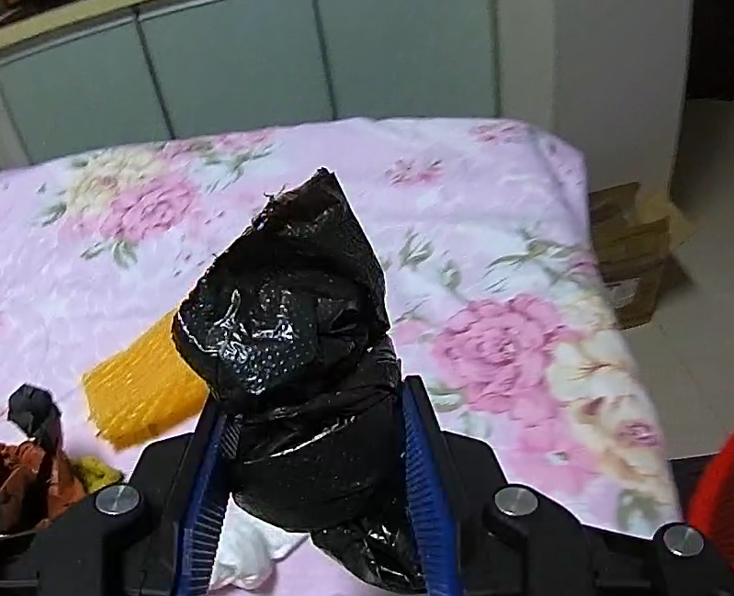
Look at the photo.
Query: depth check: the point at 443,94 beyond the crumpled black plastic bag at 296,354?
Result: Yes
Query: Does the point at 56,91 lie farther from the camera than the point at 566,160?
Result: Yes
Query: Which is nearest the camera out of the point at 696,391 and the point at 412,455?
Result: The point at 412,455
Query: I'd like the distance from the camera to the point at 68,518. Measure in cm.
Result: Around 6.8 cm
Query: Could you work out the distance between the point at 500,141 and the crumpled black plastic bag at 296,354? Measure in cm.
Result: Around 39.9 cm
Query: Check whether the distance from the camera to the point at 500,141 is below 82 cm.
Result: Yes
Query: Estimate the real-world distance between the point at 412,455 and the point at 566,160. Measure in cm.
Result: Around 44.9 cm
